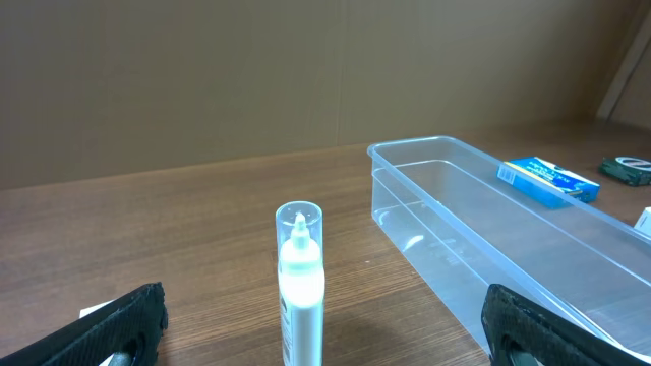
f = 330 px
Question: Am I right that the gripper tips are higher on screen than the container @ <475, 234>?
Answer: no

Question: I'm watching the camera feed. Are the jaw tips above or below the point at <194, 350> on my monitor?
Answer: above

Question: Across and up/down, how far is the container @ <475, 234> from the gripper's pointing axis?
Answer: right 114 millimeters, down 73 millimeters

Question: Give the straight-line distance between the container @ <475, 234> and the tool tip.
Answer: approx. 194 millimeters

